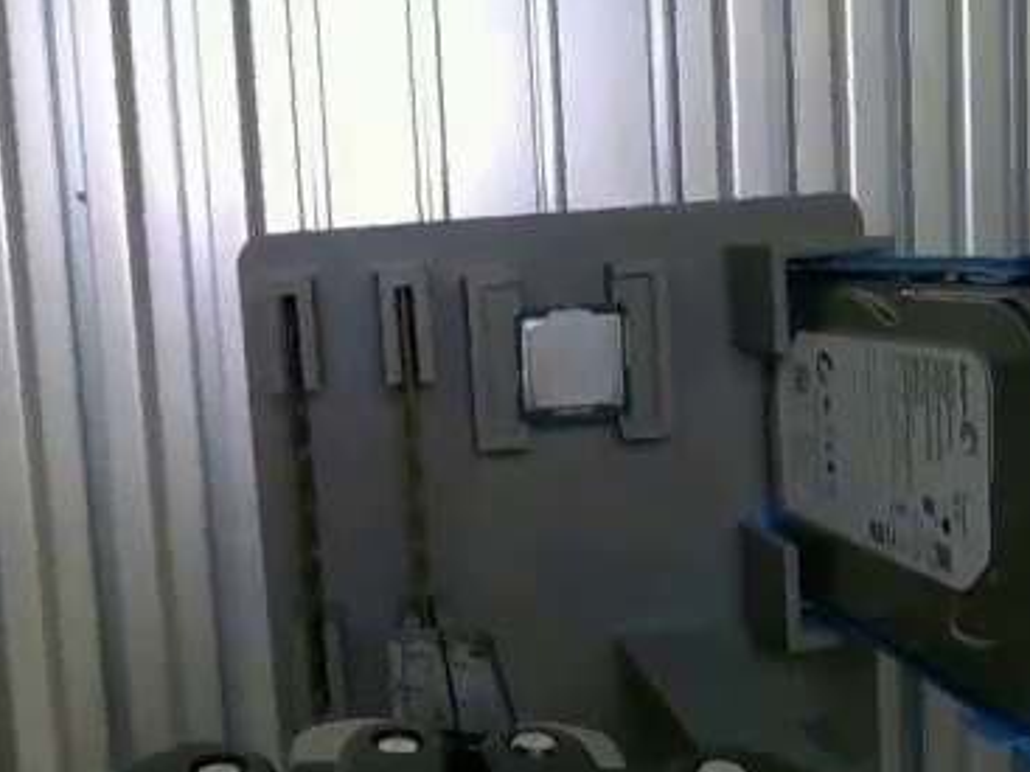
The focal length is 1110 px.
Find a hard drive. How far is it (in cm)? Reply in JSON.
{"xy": [969, 501], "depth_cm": 25.8}
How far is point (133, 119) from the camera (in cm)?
36.6
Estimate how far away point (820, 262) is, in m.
0.329
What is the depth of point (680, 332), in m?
0.364
